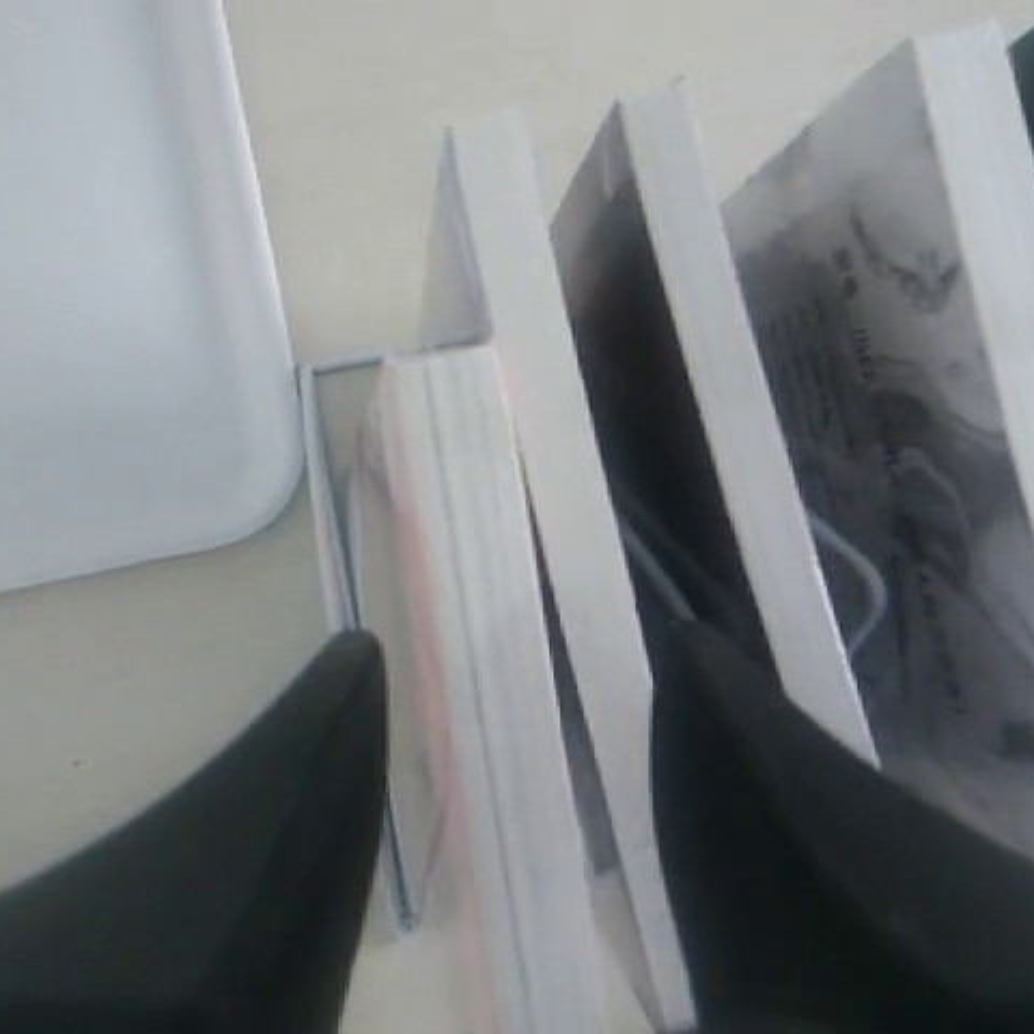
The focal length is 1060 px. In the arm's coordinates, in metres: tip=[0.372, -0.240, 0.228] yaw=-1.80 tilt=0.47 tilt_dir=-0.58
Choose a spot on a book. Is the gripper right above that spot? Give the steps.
Book: at (892, 238)
Going straight down, the gripper lands at: (502, 718)
Offset right in the image ≈ 0.076 m
Offset up in the image ≈ 0.079 m
Image right, in the arm's axes = (cos(yaw), sin(yaw)) = (cos(-1.80), sin(-1.80)) = (-0.227, -0.974)
Image up, in the arm's axes = (-sin(yaw), cos(yaw)) = (0.974, -0.227)
Move = offset right × image right + offset up × image up = 0.076 × (-0.227, -0.974) + 0.079 × (0.974, -0.227) = (0.060, -0.092) m
New position = tip + move = (0.372, -0.240) + (0.060, -0.092) = (0.432, -0.332) m
Length of the move = √(0.060² + (-0.092)²) = 0.110 m
Lined up (within 0.02 m)? 0.110 ≥ 0.02, so no
